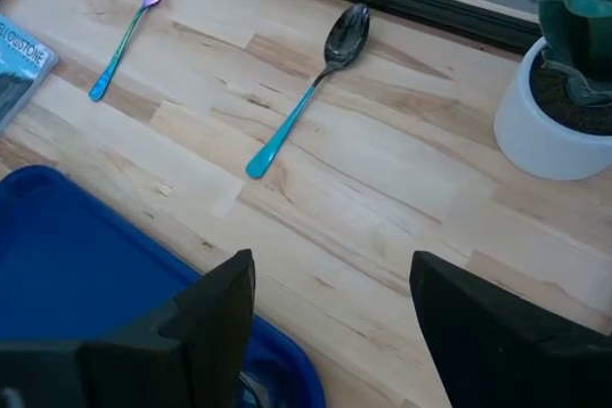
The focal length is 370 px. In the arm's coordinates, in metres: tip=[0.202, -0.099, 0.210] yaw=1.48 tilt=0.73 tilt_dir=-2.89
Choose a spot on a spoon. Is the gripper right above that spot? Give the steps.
Spoon: at (319, 76)
Going straight down, the gripper lands at: (391, 309)
Offset right in the image ≈ -0.055 m
Offset up in the image ≈ 0.234 m
Image right, in the arm's axes = (cos(yaw), sin(yaw)) = (cos(1.48), sin(1.48)) = (0.091, 0.996)
Image up, in the arm's axes = (-sin(yaw), cos(yaw)) = (-0.996, 0.091)
Move = offset right × image right + offset up × image up = -0.055 × (0.091, 0.996) + 0.234 × (-0.996, 0.091) = (-0.238, -0.033) m
New position = tip + move = (0.202, -0.099) + (-0.238, -0.033) = (-0.036, -0.132) m
Distance to move = √((-0.238)² + (-0.033)²) = 0.240 m
Lined up (within 0.02 m)? 0.240 ≥ 0.02, so no
